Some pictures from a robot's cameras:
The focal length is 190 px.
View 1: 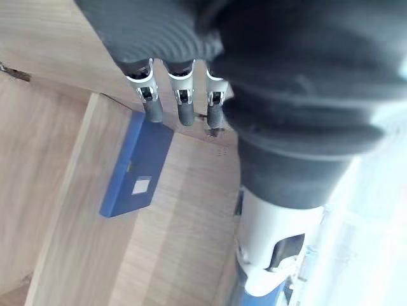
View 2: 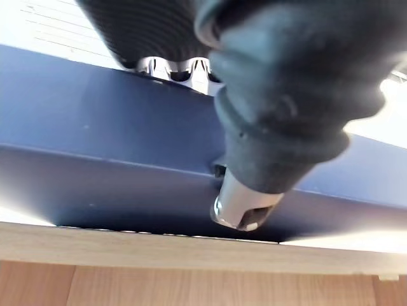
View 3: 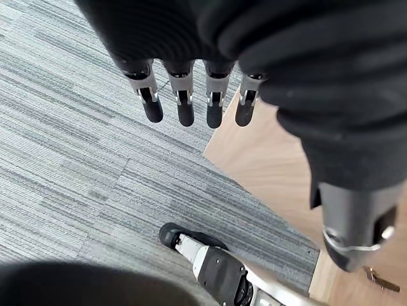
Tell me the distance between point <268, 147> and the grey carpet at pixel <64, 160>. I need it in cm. 51.8 cm.
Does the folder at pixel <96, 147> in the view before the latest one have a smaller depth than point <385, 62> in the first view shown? No.
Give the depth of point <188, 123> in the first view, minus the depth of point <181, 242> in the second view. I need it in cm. 5.9 cm.
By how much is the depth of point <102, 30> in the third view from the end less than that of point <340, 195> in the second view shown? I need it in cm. 3.5 cm.
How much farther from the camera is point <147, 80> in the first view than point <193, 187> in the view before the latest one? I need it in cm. 3.4 cm.
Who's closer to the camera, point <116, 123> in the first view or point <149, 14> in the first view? Point <149, 14> in the first view.
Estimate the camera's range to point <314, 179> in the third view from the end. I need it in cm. 6.4 cm.
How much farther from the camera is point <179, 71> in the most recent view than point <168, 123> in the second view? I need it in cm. 3.6 cm.
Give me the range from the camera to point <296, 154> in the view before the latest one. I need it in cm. 5.6 cm.
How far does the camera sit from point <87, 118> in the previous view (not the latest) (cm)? 8.1 cm.
